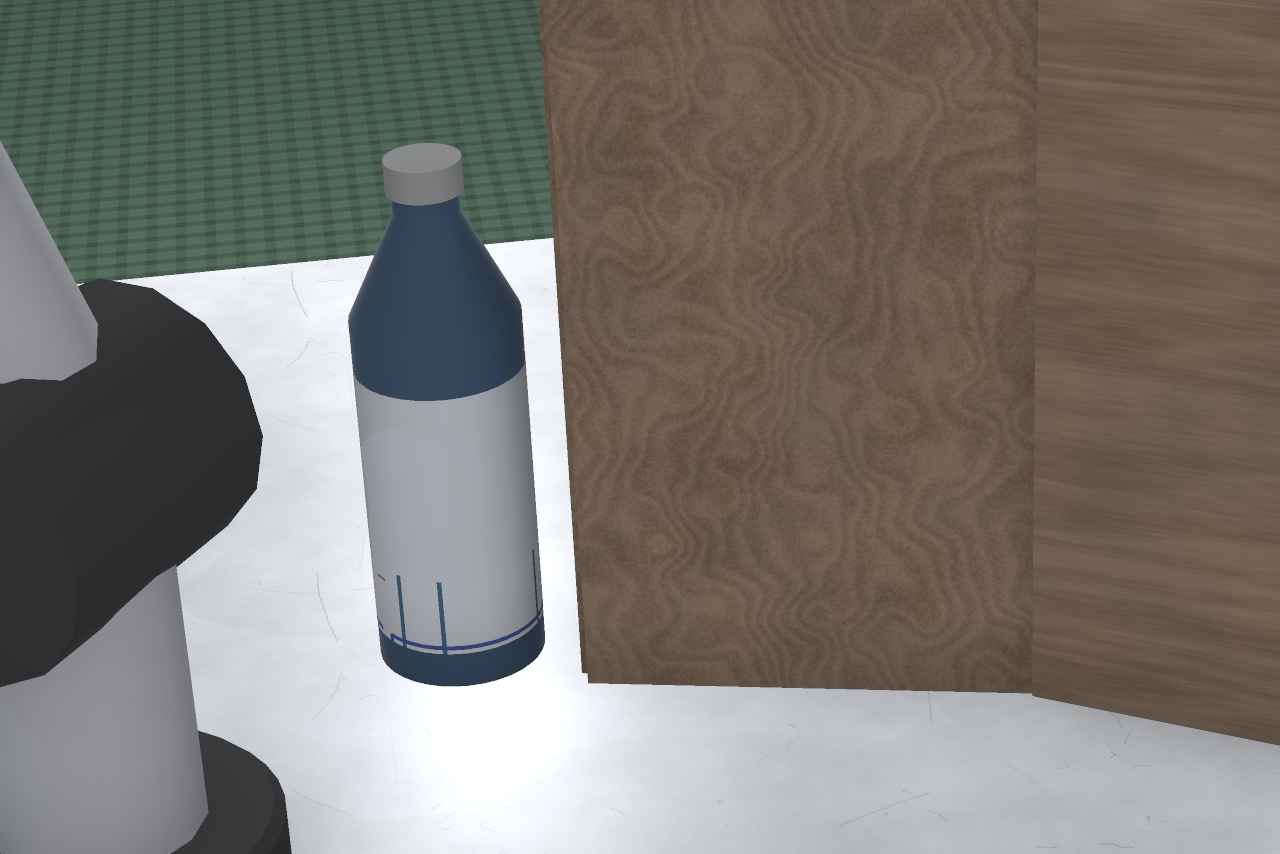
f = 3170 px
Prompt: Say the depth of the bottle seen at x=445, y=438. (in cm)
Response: roughly 121 cm

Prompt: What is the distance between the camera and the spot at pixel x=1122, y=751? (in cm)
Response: roughly 120 cm

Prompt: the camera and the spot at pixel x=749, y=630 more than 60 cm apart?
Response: yes

